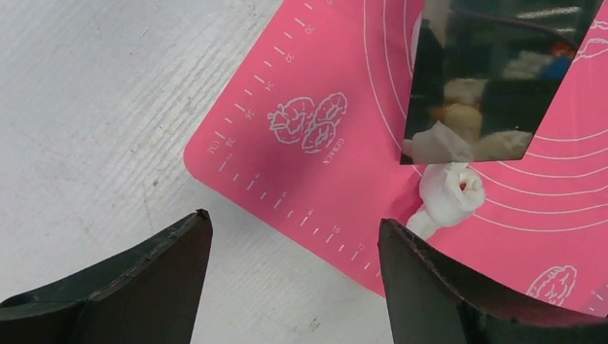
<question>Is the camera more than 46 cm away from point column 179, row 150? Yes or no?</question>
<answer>No.</answer>
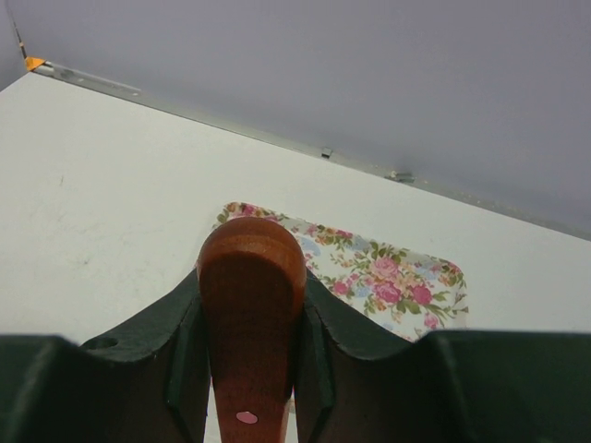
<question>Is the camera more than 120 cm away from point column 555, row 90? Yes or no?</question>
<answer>No.</answer>
